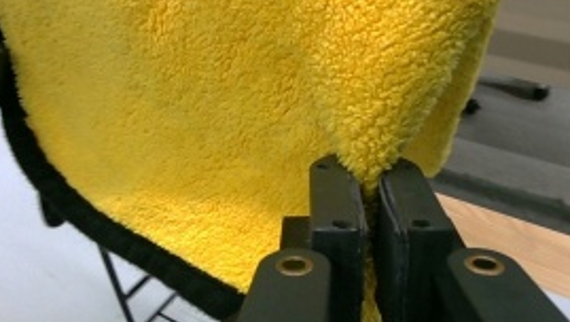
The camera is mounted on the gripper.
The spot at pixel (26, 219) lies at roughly 425 mm from the camera.
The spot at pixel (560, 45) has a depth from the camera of 1175 mm.
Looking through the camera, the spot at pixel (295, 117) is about 110 mm away.
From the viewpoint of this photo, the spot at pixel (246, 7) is 122 mm away.
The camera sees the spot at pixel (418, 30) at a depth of 85 mm.
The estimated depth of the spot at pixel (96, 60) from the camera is 139 mm.
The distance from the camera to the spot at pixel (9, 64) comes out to 154 mm.
